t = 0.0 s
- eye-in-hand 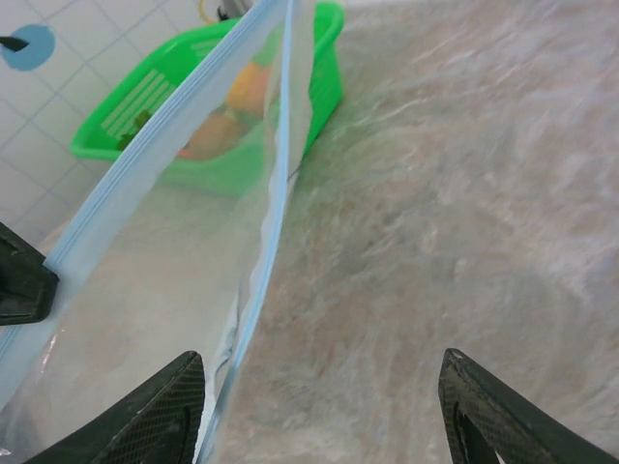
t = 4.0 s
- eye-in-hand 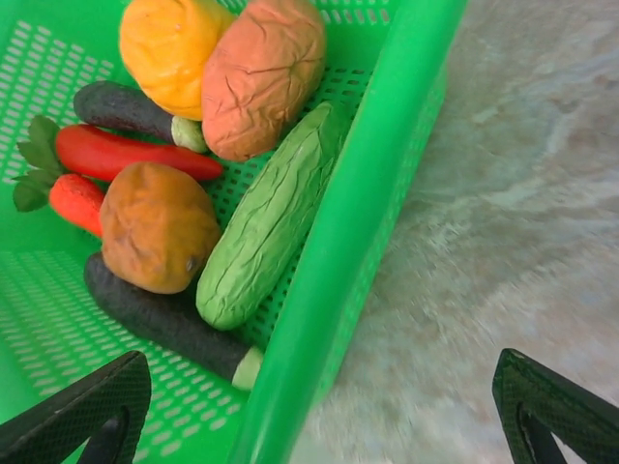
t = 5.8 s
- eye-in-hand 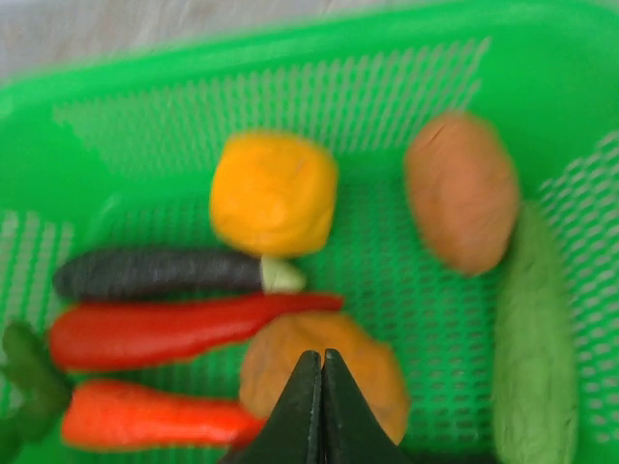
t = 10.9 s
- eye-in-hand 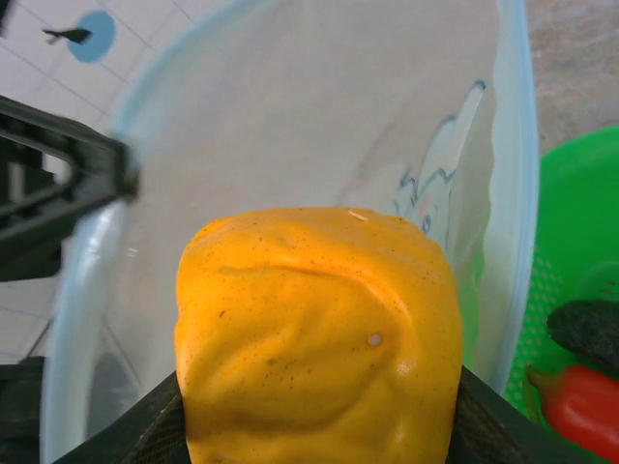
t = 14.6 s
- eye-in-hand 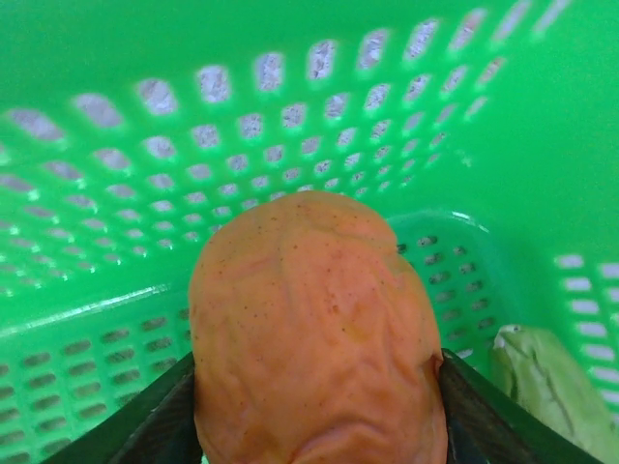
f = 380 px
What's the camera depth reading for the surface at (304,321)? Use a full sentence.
The depth of the surface at (304,321) is 7.6 centimeters.
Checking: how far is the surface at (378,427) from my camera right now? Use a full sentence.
Seen from the camera, the surface at (378,427) lies at a depth of 7.4 centimeters.
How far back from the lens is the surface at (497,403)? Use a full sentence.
From the viewpoint of this photo, the surface at (497,403) is 6.5 centimeters away.
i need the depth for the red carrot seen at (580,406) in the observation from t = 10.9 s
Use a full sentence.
The distance between the camera and the red carrot seen at (580,406) in the observation from t = 10.9 s comes out to 20.3 centimeters.
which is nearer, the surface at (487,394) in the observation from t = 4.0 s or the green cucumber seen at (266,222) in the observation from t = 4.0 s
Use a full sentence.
Of the surface at (487,394) in the observation from t = 4.0 s and the green cucumber seen at (266,222) in the observation from t = 4.0 s, the lower depth value goes to the surface at (487,394) in the observation from t = 4.0 s.
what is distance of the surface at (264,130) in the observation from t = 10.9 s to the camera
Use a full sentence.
The surface at (264,130) in the observation from t = 10.9 s is at a depth of 54.6 centimeters.
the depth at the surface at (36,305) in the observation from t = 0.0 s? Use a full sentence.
The distance between the camera and the surface at (36,305) in the observation from t = 0.0 s comes out to 10.7 centimeters.
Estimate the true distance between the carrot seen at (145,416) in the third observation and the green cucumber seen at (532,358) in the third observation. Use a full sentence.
As the crow flies, the carrot seen at (145,416) in the third observation to the green cucumber seen at (532,358) in the third observation is 20.3 centimeters.
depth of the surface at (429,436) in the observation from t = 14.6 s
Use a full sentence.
The photo places the surface at (429,436) in the observation from t = 14.6 s at a depth of 7.9 centimeters.
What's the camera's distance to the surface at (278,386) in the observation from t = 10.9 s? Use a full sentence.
The photo places the surface at (278,386) in the observation from t = 10.9 s at a depth of 6.8 centimeters.
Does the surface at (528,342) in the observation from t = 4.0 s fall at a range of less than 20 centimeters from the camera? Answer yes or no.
yes
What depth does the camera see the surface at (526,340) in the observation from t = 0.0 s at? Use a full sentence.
The photo places the surface at (526,340) in the observation from t = 0.0 s at a depth of 24.2 centimeters.
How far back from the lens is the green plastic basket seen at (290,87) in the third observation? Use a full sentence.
The green plastic basket seen at (290,87) in the third observation sits 20.4 centimeters from the camera.
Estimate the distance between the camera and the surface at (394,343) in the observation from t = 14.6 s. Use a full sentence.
Relative to the camera, the surface at (394,343) in the observation from t = 14.6 s sits at a depth of 7.9 centimeters.
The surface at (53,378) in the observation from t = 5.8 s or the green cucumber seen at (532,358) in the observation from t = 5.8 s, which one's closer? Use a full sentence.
Measured from the camera, the closer of the green cucumber seen at (532,358) in the observation from t = 5.8 s and the surface at (53,378) in the observation from t = 5.8 s is the green cucumber seen at (532,358) in the observation from t = 5.8 s.
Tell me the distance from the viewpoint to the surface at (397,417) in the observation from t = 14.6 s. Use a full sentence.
Measured from the camera, the surface at (397,417) in the observation from t = 14.6 s is 7.5 centimeters away.
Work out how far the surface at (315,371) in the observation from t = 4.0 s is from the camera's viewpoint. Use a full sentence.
In camera coordinates, the surface at (315,371) in the observation from t = 4.0 s has a depth of 8.5 centimeters.
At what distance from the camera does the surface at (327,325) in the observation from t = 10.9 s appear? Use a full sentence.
Along the camera's viewing axis, the surface at (327,325) in the observation from t = 10.9 s is 7.0 centimeters out.
